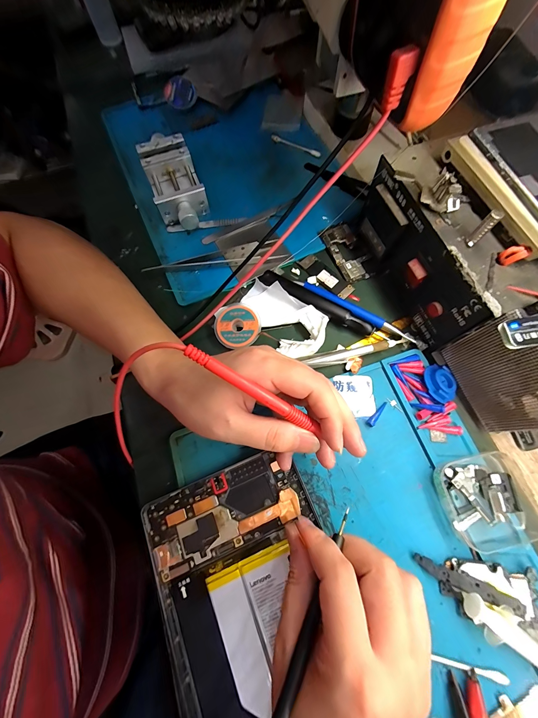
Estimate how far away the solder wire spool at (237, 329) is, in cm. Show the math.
Edges: (213, 326), (261, 326)
Actual size ≈ 4.7 cm
Size in pixels = 261 - 213 = 48 px
Focal length ≈ 270 px
Distance = focal length * actual size / size in pixels = 270 * 4.7 / 48 = 26.4 cm
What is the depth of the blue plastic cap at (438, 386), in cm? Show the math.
Edges: (440, 365), (440, 404)
Actual size ≈ 3.4 cm
Size in pixels = 404 - 365 = 39 px
Distance = focal length * actual size / size in pixels = 270 * 3.4 / 39 = 23.5 cm
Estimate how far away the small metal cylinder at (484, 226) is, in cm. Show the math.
Edges: (466, 245), (500, 211)
Actual size ≈ 3.3 cm
Size in pixels = sqrt((500 - 466)^2 + (245 - 211)^2) = 48 px
Distance = focal length * actual size / size in pixels = 270 * 3.3 / 48 = 18.6 cm
